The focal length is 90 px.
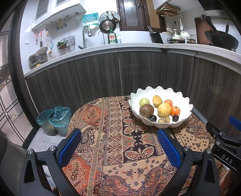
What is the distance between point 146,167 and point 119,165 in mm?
73

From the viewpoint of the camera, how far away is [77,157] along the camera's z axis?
0.230m

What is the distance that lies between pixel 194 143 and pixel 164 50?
77.7cm

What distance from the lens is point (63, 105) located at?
930mm

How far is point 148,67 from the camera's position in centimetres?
76.8

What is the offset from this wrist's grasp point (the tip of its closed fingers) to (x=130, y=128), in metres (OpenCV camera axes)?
(0.039, 0.061, 0.202)

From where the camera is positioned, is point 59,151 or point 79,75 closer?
point 59,151

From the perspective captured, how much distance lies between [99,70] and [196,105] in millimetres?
796

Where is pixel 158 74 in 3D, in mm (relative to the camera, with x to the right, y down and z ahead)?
(371, -264, 803)

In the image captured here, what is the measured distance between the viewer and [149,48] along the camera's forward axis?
0.677 metres

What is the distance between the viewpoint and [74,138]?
86mm

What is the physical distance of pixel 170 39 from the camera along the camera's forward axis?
37.76 inches

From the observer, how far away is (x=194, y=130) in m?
0.262

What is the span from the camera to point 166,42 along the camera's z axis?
1023 mm

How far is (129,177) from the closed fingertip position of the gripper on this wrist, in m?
0.163

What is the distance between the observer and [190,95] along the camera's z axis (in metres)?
0.480

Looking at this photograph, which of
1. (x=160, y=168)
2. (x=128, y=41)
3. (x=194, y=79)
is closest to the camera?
(x=160, y=168)

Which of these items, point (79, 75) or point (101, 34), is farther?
point (101, 34)

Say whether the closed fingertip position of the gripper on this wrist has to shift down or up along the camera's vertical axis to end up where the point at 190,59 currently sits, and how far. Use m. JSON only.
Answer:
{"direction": "up", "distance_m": 0.297}

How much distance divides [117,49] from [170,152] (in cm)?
78.6

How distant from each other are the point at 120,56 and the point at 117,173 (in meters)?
0.776

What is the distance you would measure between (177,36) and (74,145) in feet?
4.824

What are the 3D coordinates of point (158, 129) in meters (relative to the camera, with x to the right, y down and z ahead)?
(0.145, 0.100, 0.313)

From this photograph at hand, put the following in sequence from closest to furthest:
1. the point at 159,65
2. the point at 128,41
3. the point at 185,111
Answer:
the point at 185,111, the point at 159,65, the point at 128,41

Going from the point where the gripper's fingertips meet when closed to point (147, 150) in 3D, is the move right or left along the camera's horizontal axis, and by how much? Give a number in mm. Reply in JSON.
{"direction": "right", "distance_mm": 85}

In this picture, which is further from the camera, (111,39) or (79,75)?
(111,39)

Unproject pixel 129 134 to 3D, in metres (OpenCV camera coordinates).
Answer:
(0.036, 0.110, 0.310)
